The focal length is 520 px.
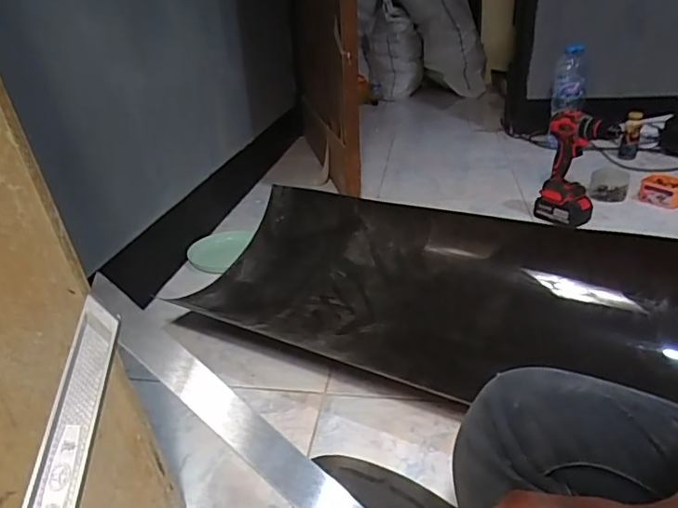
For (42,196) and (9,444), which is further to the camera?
(42,196)

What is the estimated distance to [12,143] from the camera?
39.6 centimetres

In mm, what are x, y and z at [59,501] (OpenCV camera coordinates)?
(-110, 98, 207)

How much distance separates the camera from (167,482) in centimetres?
56.6

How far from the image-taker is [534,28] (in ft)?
6.403

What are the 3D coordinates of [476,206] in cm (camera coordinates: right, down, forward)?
(37.8, -13.2, 142.6)

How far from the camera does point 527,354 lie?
2.535 feet

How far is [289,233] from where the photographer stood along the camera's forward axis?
1050 mm

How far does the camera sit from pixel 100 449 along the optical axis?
46.8 centimetres

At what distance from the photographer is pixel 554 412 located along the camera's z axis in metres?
0.396

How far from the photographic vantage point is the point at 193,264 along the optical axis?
1128mm

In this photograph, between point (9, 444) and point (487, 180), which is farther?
point (487, 180)

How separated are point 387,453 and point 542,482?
1.030 ft

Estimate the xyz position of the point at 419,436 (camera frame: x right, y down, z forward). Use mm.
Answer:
(105, 238, 676)

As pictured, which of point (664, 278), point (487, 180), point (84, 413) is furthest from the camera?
point (487, 180)

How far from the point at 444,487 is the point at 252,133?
178.4cm

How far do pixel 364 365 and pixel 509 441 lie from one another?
0.368 metres

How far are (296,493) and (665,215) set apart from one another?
1.386m

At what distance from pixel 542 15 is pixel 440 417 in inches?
70.81

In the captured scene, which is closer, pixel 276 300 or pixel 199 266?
pixel 276 300

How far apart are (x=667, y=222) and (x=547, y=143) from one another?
2.201ft

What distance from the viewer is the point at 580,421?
1.257 feet

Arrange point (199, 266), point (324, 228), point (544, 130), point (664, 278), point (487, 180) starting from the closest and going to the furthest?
1. point (664, 278)
2. point (324, 228)
3. point (199, 266)
4. point (487, 180)
5. point (544, 130)
